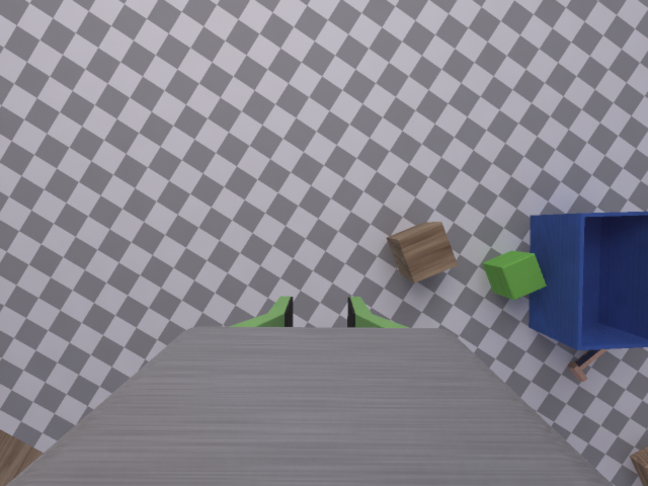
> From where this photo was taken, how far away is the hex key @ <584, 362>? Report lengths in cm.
27.4
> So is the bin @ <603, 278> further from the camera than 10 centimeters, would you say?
yes
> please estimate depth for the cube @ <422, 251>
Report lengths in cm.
23.2
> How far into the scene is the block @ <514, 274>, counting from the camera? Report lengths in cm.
24.4
